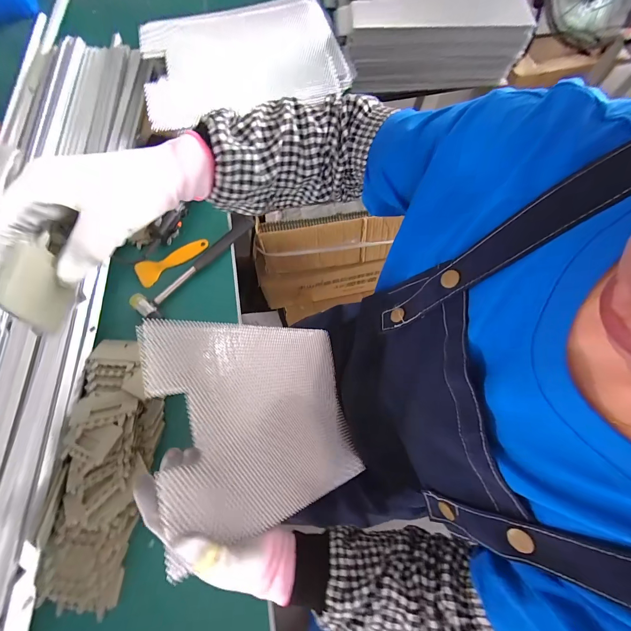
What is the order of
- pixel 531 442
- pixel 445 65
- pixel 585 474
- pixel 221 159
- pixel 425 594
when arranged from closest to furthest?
pixel 585 474 → pixel 531 442 → pixel 221 159 → pixel 425 594 → pixel 445 65

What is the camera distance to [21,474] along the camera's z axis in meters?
0.374

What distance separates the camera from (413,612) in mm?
293

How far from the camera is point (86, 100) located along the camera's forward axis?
594mm

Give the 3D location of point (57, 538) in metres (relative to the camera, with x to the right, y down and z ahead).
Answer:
(-0.314, 0.272, 0.366)

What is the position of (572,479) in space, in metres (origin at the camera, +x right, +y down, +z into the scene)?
(0.151, 0.097, 0.177)

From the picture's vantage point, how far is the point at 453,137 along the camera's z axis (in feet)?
0.781

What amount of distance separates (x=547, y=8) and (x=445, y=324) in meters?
1.484

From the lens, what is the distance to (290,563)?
1.026 ft

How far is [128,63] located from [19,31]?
361 millimetres

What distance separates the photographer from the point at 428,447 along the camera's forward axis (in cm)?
28.1

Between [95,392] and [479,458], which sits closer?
[479,458]

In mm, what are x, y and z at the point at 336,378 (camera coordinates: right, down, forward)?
(39, 118, 562)

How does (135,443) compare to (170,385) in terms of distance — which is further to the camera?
(135,443)

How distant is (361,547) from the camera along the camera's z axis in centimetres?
34.0

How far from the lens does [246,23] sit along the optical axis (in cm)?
56.6

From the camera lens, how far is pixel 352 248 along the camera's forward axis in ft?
2.366

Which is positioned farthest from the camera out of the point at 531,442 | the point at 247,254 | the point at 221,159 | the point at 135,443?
the point at 247,254

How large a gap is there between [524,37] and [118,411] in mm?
891

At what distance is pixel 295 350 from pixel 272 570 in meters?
0.294

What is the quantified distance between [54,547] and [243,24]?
87.0cm

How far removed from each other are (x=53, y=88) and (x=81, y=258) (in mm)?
619

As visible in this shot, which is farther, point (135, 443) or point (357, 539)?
point (135, 443)
